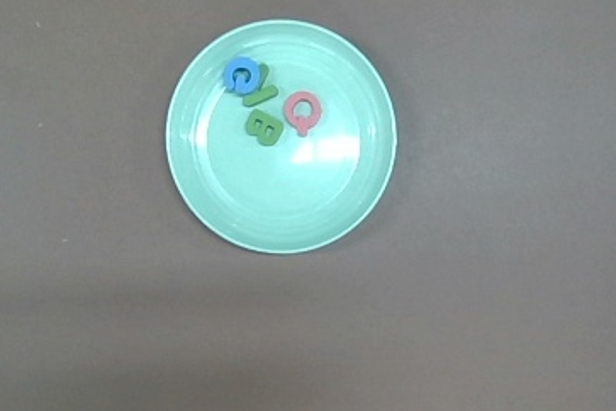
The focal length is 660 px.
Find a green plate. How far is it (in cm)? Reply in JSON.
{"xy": [287, 196], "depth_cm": 58.7}
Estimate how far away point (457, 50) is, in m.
0.579
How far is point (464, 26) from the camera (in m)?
0.576
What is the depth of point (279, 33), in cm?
56.2
